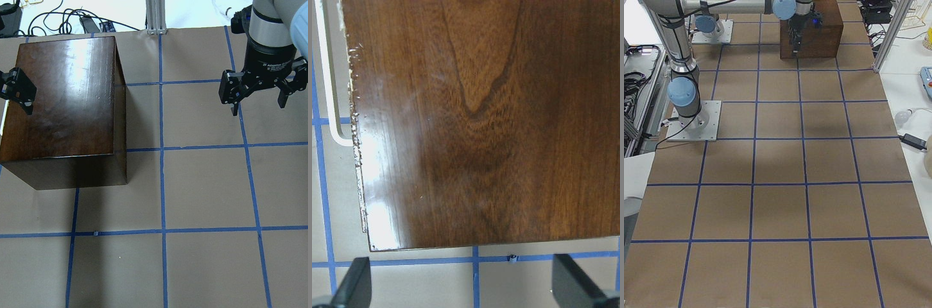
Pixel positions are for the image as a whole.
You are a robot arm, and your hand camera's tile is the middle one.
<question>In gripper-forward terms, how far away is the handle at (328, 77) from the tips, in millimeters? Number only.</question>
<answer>150</answer>
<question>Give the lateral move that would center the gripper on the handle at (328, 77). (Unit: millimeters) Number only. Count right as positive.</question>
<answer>-120</answer>
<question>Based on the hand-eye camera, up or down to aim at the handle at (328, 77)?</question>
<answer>up</answer>
